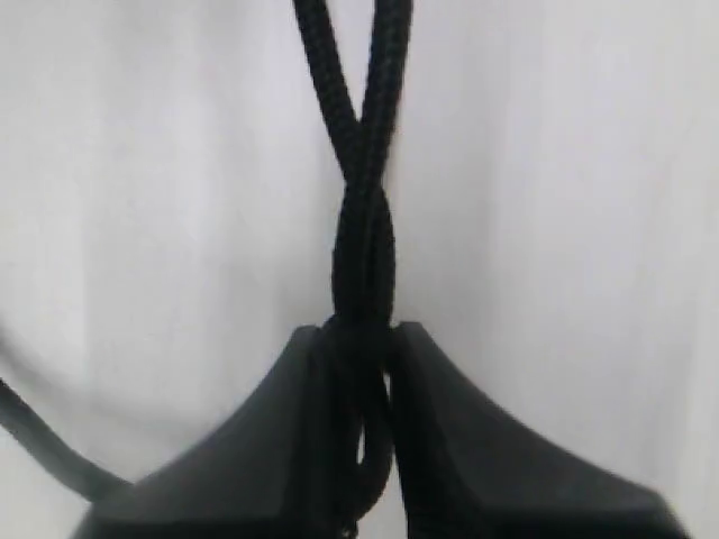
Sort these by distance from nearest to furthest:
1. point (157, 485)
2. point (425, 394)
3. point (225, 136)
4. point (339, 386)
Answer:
point (157, 485), point (425, 394), point (339, 386), point (225, 136)

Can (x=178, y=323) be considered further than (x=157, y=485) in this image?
Yes

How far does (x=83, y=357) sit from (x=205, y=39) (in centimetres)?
9.3

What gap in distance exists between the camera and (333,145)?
0.473 ft

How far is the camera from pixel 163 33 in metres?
0.140

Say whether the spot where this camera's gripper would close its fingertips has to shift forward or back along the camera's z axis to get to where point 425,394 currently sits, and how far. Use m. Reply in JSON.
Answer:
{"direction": "back", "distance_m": 0.035}

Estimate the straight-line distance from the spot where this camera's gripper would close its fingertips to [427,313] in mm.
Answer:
40

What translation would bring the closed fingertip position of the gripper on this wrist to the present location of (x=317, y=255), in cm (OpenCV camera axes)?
(-1.3, -2.9, 3.1)

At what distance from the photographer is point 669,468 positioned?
161 mm

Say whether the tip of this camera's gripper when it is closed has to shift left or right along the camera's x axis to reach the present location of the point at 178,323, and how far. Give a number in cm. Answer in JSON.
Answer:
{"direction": "left", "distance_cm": 5.2}

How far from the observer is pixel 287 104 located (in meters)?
0.144

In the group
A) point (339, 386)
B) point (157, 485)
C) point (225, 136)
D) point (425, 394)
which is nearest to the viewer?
point (157, 485)

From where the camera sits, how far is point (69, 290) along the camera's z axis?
0.153 metres

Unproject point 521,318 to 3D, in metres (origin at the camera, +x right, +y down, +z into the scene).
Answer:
(0.046, 0.020, 0.154)

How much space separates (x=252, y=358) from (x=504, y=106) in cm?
9.7

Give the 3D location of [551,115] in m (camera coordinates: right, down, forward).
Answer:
(0.050, -0.034, 0.144)

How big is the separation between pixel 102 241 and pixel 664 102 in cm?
15.2

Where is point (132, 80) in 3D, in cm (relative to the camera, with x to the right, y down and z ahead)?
(-5.7, -4.2, 14.2)

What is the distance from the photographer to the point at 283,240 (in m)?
0.150

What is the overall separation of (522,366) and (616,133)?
0.222ft

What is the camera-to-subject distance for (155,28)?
0.140 meters

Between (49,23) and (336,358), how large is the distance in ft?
0.359

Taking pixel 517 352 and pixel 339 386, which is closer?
pixel 339 386

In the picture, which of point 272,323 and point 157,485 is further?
point 272,323

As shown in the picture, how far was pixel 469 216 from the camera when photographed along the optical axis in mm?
149

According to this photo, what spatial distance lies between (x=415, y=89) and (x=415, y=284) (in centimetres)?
5.2

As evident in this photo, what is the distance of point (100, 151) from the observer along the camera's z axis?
14.6cm
